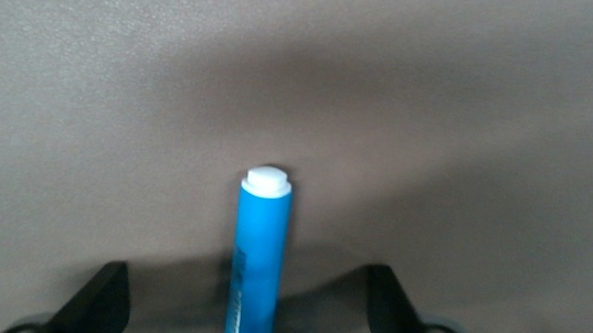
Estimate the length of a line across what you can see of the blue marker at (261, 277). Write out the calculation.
Physical size: about 1.5 cm
Endpoints: (231, 273), (279, 280)
Apparent size = sqrt((279 - 231)^2 + (280 - 273)^2) = 49 px
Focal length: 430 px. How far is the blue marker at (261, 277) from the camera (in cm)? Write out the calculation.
Distance from the camera = focal length * physical size / apparent size = 430 * 1.5 / 49 = 13.2 cm
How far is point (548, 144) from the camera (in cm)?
13.8
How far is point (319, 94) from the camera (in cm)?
13.4
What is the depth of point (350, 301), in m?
0.147
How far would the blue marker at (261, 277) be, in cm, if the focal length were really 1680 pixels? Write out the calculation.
Distance from the camera = focal length * physical size / apparent size = 1680 * 1.5 / 49 = 51.4 cm
